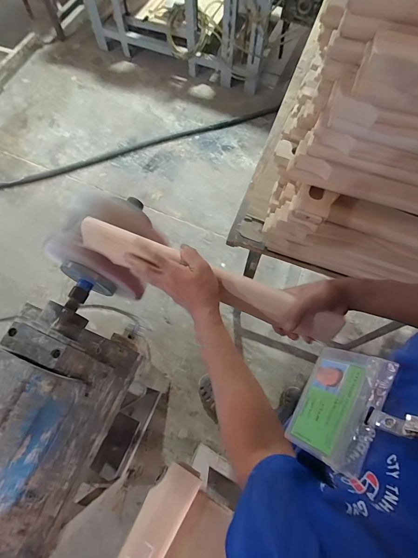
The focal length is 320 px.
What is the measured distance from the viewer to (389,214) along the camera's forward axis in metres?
0.614

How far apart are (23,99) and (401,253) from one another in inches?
97.47

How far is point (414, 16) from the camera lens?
41.1 cm

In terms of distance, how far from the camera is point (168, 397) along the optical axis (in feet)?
4.572

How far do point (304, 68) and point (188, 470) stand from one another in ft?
3.922

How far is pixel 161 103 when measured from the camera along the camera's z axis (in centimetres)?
213.5

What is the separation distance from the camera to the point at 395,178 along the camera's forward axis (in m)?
0.534

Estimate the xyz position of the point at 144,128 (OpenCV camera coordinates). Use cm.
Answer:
(-40.7, -95.8, 201.4)

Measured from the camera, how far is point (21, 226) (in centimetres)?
169.0

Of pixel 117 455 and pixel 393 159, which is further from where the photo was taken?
pixel 117 455

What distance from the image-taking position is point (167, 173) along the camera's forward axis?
1.893 m

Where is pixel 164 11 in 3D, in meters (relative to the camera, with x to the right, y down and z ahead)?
(-0.284, -1.705, 2.021)

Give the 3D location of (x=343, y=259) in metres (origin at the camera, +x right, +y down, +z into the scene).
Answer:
(0.310, -0.045, 0.731)

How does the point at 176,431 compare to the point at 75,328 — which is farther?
the point at 176,431

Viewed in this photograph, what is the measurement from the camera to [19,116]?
2073 millimetres

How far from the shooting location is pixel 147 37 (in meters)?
2.145

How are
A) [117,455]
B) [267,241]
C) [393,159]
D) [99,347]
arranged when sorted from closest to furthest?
[393,159] → [99,347] → [267,241] → [117,455]

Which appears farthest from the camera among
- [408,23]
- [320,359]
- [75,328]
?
[75,328]

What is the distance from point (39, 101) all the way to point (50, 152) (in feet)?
1.532

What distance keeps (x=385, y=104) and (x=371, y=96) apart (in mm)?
22

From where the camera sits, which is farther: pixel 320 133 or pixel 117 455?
pixel 117 455

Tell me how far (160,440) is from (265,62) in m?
2.340

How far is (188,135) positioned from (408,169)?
68.69 inches
